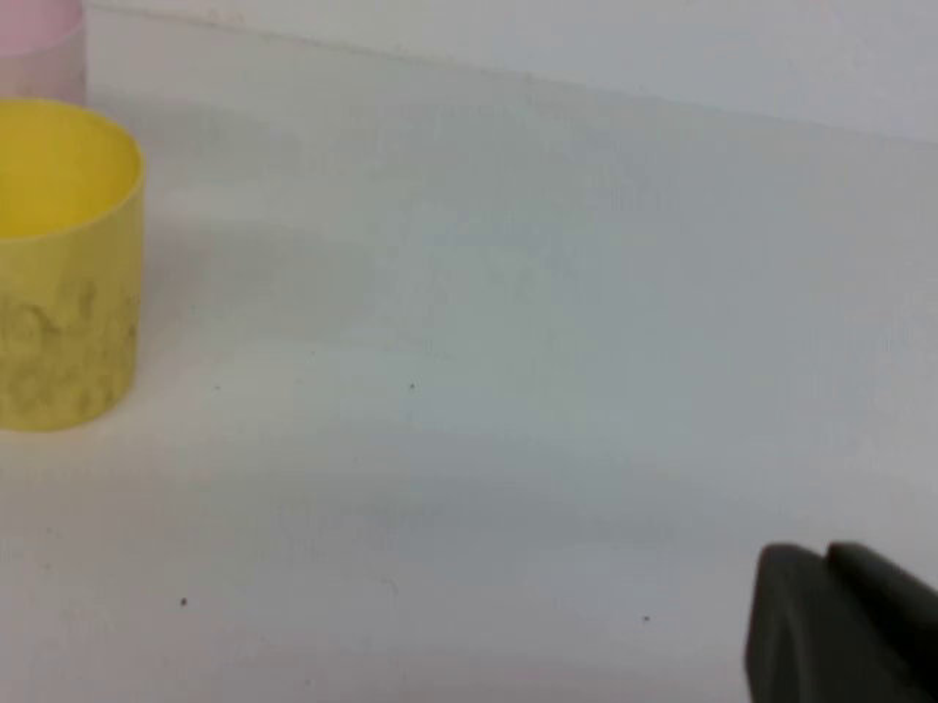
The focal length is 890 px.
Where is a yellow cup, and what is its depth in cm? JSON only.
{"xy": [63, 264], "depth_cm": 24.2}
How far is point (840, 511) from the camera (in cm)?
33.2
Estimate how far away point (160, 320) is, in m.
0.343
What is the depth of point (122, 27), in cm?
51.9
